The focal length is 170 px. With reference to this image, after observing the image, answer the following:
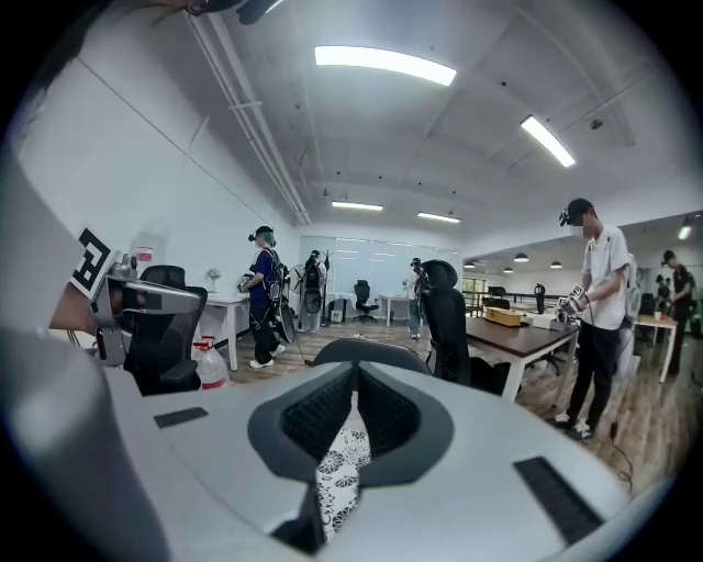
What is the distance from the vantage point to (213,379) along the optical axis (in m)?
0.794

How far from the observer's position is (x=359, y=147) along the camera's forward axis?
263.5cm

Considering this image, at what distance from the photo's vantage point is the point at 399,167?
3.068 meters

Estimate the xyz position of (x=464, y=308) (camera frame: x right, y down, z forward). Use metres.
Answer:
(0.481, 0.124, 0.642)

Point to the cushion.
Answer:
[338, 472]

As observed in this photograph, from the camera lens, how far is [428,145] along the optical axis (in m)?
2.348

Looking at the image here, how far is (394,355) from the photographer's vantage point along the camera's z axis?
0.497 metres

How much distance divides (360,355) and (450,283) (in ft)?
1.763

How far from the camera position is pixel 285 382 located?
0.074 m

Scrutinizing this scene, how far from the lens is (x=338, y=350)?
556mm

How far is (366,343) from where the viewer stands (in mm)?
549

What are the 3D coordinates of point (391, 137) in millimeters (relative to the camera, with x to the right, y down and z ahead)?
(654, -2500, 2326)
